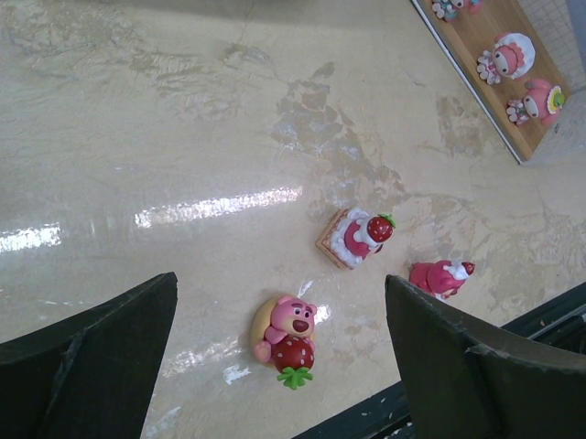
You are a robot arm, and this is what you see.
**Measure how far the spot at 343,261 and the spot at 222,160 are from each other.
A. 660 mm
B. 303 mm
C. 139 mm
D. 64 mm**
C

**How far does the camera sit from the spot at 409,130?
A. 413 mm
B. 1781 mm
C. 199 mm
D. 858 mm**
A

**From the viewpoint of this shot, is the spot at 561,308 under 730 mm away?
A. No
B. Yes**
B

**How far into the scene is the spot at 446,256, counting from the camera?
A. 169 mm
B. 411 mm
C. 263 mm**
B

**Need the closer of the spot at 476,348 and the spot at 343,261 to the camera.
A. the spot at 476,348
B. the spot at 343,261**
A

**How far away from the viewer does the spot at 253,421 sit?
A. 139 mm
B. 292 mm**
B

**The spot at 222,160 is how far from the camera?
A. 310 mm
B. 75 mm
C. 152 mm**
A

